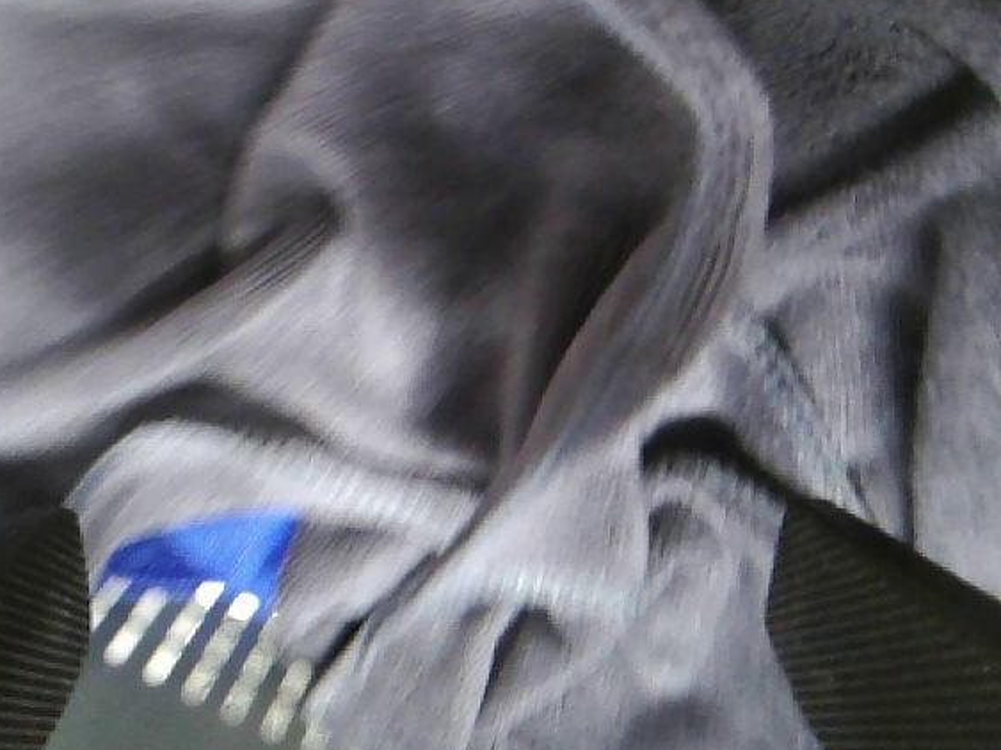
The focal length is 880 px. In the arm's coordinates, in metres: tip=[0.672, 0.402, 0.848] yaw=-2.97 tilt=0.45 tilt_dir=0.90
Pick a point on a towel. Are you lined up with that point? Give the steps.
Towel: at (450, 271)
Going straight down, the gripper lands at: (540, 314)
Offset right in the image ≈ -0.018 m
Offset up in the image ≈ 0.006 m
Image right, in the arm's axes = (cos(yaw), sin(yaw)) = (cos(-2.97), sin(-2.97)) = (-0.985, -0.171)
Image up, in the arm's axes = (-sin(yaw), cos(yaw)) = (0.171, -0.985)
Move = offset right × image right + offset up × image up = -0.018 × (-0.985, -0.171) + 0.006 × (0.171, -0.985) = (0.019, -0.003) m
Target = tip + move = (0.672, 0.402) + (0.019, -0.003) = (0.691, 0.399) m
Distance to move = √(0.019² + (-0.003)²) = 0.019 m
Lined up (within 0.02 m)? 0.019 < 0.02, so yes
